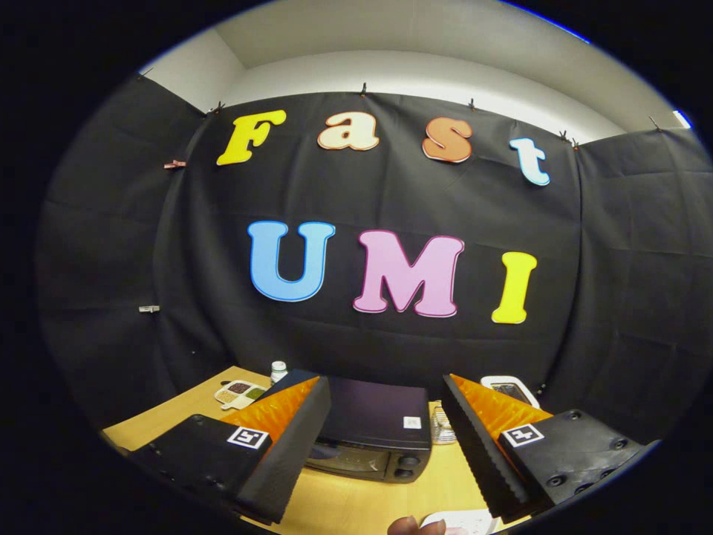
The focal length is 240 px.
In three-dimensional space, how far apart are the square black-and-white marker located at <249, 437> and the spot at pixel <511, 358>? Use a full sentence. Between the square black-and-white marker located at <249, 437> and the spot at pixel <511, 358>, the distance is 102.9 cm.
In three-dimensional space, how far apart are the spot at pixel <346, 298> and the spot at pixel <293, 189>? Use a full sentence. Between the spot at pixel <346, 298> and the spot at pixel <293, 189>, the distance is 50.1 cm.
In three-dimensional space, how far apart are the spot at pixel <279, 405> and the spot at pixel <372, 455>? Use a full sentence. Between the spot at pixel <279, 405> and the spot at pixel <372, 455>, the distance is 31.5 cm.
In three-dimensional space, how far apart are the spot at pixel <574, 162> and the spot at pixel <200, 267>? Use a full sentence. Between the spot at pixel <574, 162> and the spot at pixel <200, 267>, the distance is 180.0 cm.
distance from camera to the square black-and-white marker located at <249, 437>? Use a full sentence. The square black-and-white marker located at <249, 437> is at a depth of 6.2 cm.
